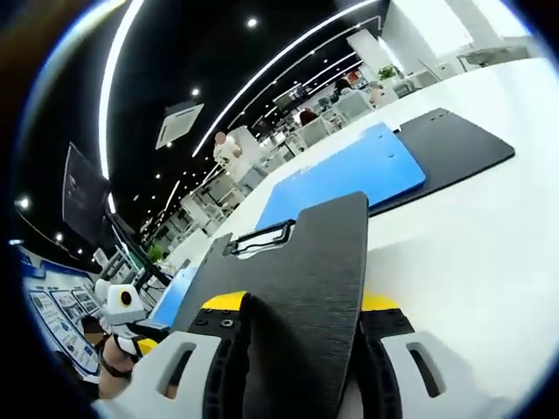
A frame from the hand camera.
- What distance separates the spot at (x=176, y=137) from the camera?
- about 308.5 centimeters
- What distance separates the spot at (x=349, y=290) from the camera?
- about 8.1 centimeters
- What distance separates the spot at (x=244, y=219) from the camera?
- about 59.9 centimeters
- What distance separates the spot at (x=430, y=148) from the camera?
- about 19.8 centimeters
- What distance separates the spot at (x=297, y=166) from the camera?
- about 76.8 centimeters
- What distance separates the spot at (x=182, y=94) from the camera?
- about 230.6 centimeters
